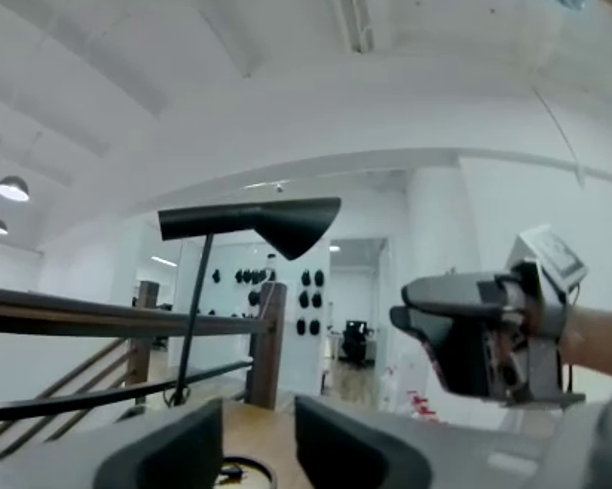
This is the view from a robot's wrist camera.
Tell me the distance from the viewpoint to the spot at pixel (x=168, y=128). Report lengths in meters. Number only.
2.67
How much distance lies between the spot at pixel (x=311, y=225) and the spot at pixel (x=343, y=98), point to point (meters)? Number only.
2.17
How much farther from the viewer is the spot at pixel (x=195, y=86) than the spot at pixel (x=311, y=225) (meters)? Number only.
2.21
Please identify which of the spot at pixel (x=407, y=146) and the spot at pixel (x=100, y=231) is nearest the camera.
spot at pixel (x=407, y=146)
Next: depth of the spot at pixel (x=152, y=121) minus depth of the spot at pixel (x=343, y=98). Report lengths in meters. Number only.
0.81
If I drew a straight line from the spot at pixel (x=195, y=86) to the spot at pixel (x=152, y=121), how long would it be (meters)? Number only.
0.94
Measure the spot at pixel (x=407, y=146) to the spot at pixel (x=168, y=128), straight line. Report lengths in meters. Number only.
2.92
